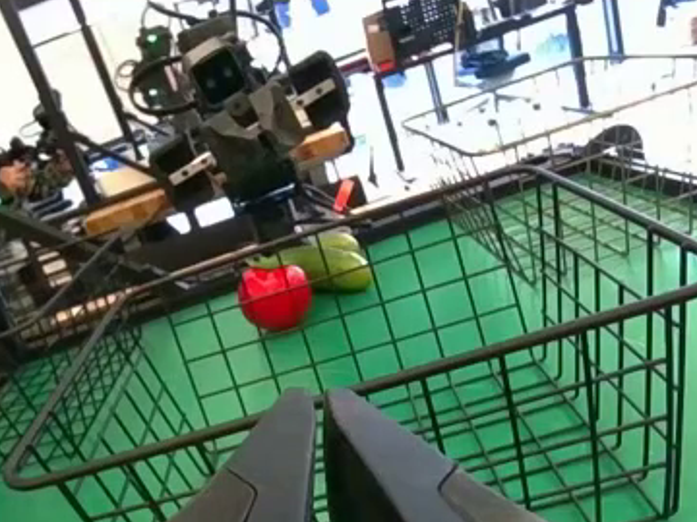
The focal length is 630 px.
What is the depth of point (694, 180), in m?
0.55
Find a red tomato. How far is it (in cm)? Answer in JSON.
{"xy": [262, 308], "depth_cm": 59.6}
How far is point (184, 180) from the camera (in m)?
0.55
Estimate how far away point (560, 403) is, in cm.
36.6
